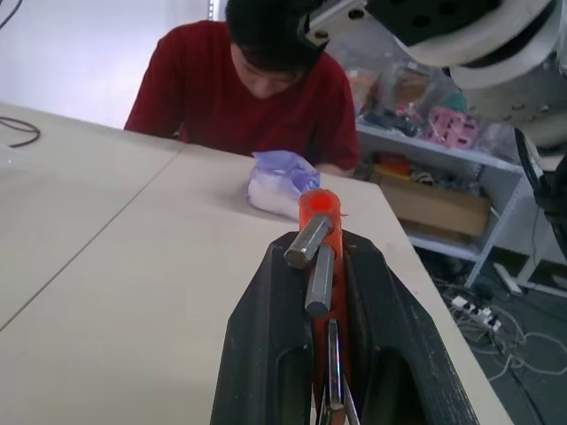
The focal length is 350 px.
<question>Tell me the distance from the viewpoint to the red shirt at x=244, y=88.
[A] 31.1 inches
[B] 15.1 inches</question>
<answer>[A] 31.1 inches</answer>
<question>pixel x=532, y=51 or pixel x=532, y=127 nearer to camera
[A] pixel x=532, y=127
[B] pixel x=532, y=51</question>
<answer>[B] pixel x=532, y=51</answer>
<question>Between pixel x=251, y=209 and the red shirt at x=244, y=88, how far is it?
[A] 78.6 inches
[B] 16.4 inches
[C] 35.9 inches
[D] 7.5 inches</question>
<answer>[B] 16.4 inches</answer>
<question>How far away from the viewer does pixel x=16, y=336 sit?
[A] 9.5 inches
[B] 5.6 inches
[C] 3.3 inches</question>
<answer>[A] 9.5 inches</answer>
<question>What distance is pixel x=335, y=316 from the camera at?
[A] 2.0 inches
[B] 2.8 inches
[C] 1.4 inches
[D] 1.0 inches</question>
<answer>[B] 2.8 inches</answer>
<question>How far is pixel x=44, y=288 from where the picture was taken?
[A] 20.8 inches
[B] 38.7 inches
[C] 11.2 inches</question>
<answer>[C] 11.2 inches</answer>
<question>Judging from the image, how far is pixel x=532, y=127 from pixel x=16, y=336?
[A] 14.0 inches
[B] 28.5 inches</question>
<answer>[A] 14.0 inches</answer>
